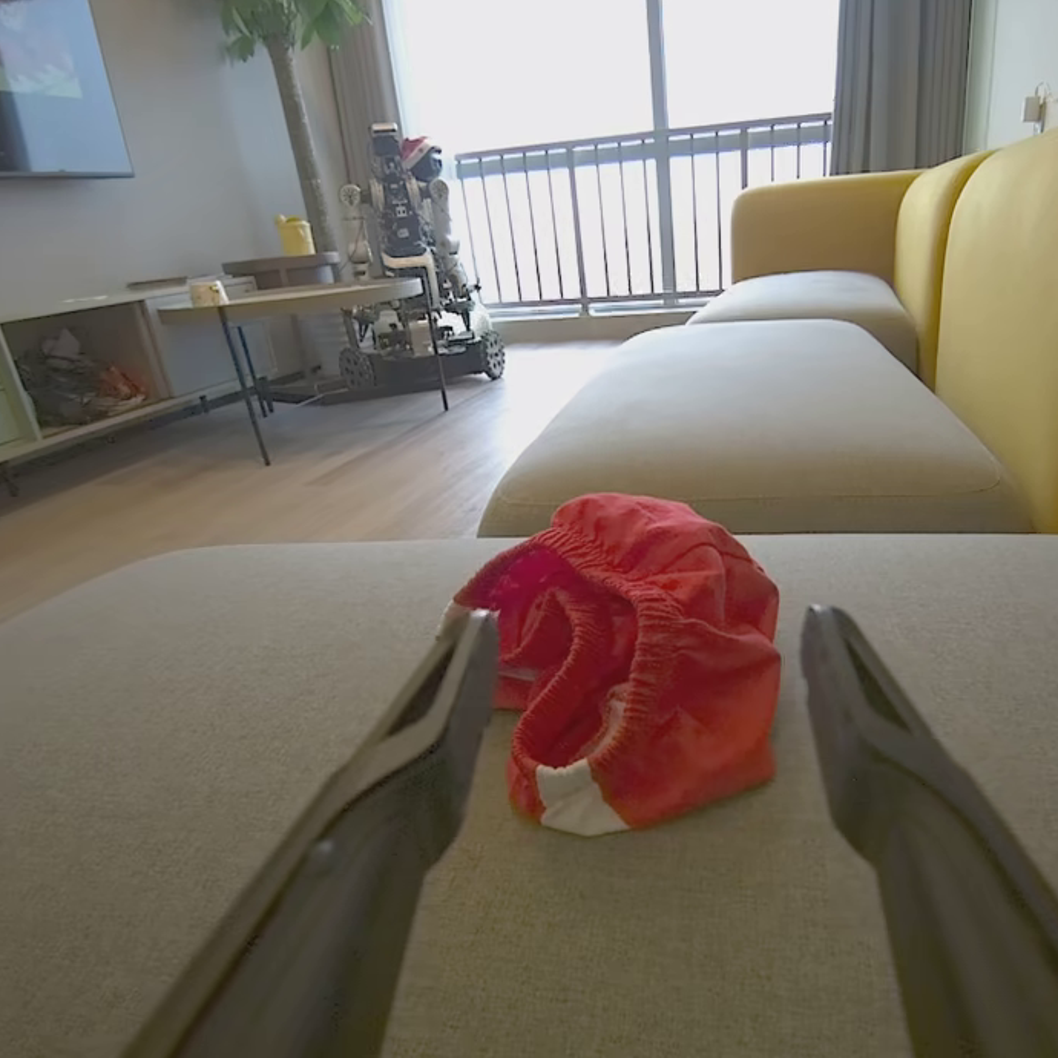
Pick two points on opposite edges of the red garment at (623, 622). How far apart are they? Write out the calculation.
True size ≈ 13.6 cm
Endpoints: (588, 495), (677, 813)
Size in the image = sqrt((677 - 588)^2 + (813 - 495)^2) = 330 px
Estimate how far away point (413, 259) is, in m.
2.959
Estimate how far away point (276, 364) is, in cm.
320.8
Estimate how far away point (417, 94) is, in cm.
406.9
